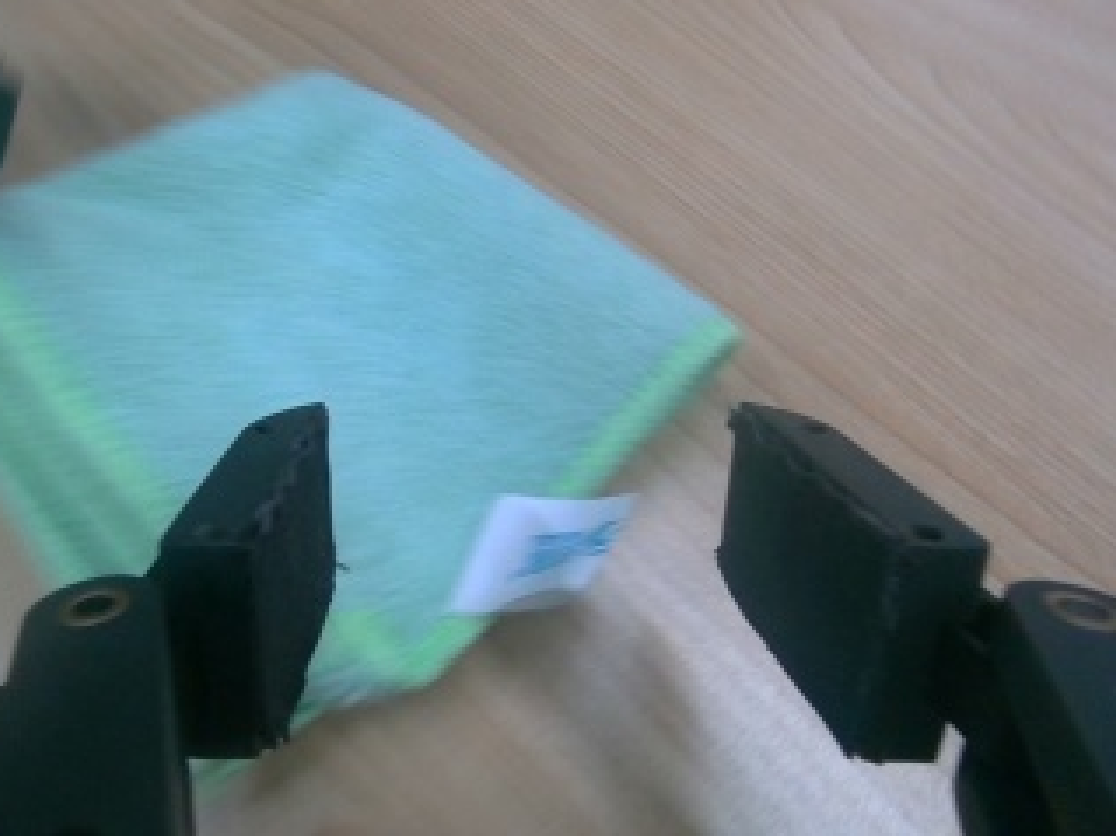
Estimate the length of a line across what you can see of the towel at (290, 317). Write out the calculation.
Real size: about 13.7 cm
Endpoints: (55, 582), (451, 138)
Size in the image = sqrt((451 - 55)^2 + (582 - 138)^2) = 595 px
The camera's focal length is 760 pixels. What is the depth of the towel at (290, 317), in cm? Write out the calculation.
Distance from the camera = focal length * real size / size in the image = 760 * 13.7 / 595 = 17.5 cm
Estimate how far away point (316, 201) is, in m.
0.191
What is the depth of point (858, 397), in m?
0.158
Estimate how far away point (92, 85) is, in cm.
23.5
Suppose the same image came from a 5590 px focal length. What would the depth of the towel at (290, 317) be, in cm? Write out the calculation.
Distance from the camera = focal length * real size / size in the image = 5590 * 13.7 / 595 = 128.7 cm
